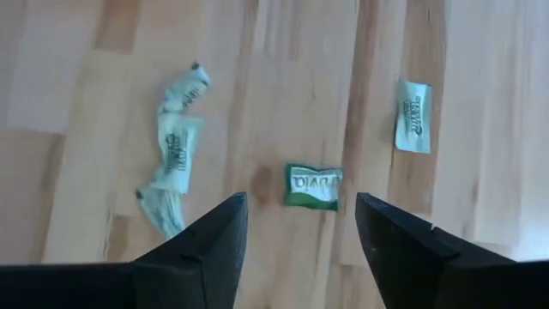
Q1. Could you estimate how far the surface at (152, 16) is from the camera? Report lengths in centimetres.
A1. About 22.2 cm

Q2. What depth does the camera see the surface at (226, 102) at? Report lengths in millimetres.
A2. About 226 mm

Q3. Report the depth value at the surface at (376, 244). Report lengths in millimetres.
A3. About 88 mm

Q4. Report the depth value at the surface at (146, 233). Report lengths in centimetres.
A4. About 21.4 cm

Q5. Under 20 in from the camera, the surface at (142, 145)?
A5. Yep

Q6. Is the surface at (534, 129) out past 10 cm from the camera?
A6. Yep

